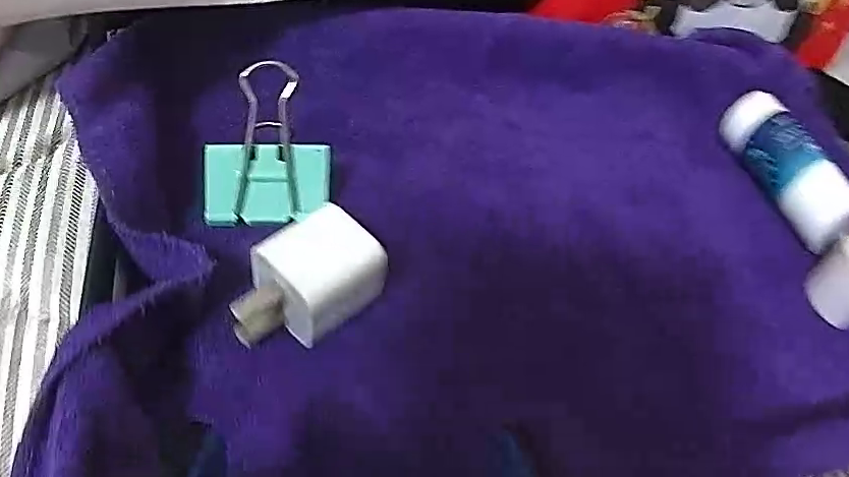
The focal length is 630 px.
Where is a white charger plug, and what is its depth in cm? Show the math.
Location: (320, 274)
Edges: (235, 331), (369, 233)
Apparent size = √((369 − 235)² + (331 − 233)²) = 166 px
Physical size ≈ 4.7 cm
Distance from the camera = focal length × physical size / apparent size = 630 × 4.7 / 166 = 17.8 cm
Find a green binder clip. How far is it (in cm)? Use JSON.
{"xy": [268, 180], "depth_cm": 20.4}
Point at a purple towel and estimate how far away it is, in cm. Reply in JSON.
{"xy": [526, 284], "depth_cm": 20.7}
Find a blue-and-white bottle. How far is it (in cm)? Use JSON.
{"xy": [794, 168], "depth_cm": 22.7}
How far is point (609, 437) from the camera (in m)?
0.176
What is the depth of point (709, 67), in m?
0.267
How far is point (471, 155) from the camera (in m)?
0.242
